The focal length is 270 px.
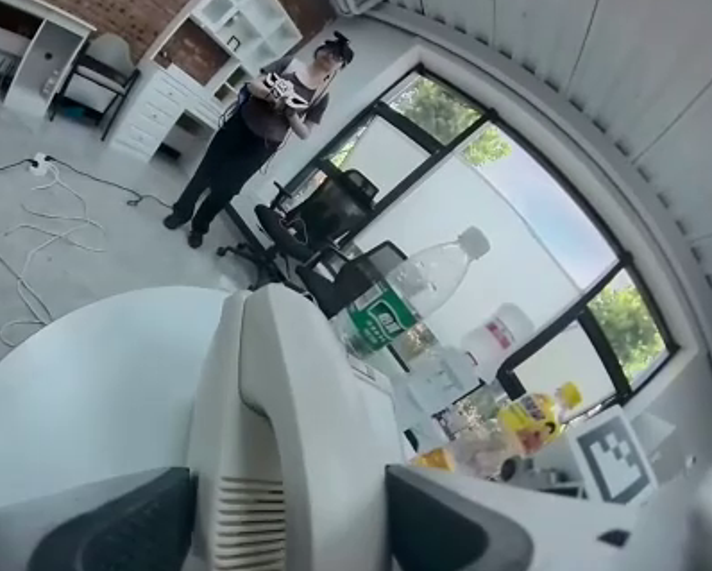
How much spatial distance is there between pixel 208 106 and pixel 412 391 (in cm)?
288.9

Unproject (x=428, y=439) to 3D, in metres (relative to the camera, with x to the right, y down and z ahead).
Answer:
(0.614, 1.161, 1.925)

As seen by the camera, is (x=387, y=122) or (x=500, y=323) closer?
(x=500, y=323)

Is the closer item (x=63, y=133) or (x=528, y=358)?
(x=63, y=133)

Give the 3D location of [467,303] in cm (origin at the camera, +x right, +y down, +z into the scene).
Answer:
(96.8, 13.5, 236.3)

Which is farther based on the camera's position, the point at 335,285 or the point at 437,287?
the point at 335,285

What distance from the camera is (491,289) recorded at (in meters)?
2.333

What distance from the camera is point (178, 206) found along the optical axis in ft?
5.034

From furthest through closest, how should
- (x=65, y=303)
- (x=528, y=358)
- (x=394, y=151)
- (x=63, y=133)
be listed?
1. (x=394, y=151)
2. (x=528, y=358)
3. (x=63, y=133)
4. (x=65, y=303)

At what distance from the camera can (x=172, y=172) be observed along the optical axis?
2227 mm

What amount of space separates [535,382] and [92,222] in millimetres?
3249

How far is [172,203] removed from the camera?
1.777 metres

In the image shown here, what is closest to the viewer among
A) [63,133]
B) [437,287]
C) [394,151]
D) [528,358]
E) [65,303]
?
[437,287]

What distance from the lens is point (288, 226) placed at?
212.0cm

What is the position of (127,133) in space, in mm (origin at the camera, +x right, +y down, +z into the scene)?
(-1719, -1345, 1599)

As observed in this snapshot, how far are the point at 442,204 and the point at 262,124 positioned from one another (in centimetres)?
169.6

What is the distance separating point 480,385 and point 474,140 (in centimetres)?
216.2

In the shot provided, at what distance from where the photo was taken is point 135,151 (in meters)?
1.745

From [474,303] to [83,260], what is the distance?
2.654m

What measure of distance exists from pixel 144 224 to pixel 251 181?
59.74 inches

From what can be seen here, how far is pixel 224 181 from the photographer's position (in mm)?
1553

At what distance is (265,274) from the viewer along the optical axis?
6.794 ft

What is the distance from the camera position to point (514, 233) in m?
2.337
